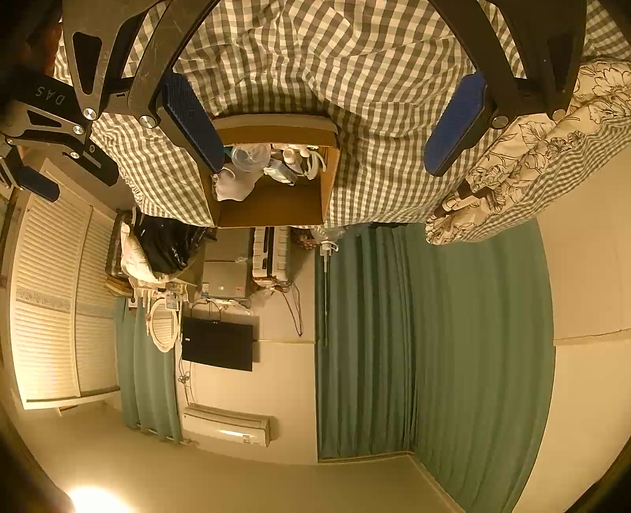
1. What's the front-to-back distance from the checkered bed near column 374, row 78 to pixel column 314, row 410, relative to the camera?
1.64 m
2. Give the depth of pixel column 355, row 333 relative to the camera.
2.11 m
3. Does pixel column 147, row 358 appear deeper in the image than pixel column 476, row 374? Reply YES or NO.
YES
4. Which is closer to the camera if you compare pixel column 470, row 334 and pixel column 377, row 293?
pixel column 470, row 334
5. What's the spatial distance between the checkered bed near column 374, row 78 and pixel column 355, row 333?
2.14 m
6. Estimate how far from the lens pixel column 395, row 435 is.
1.78 m
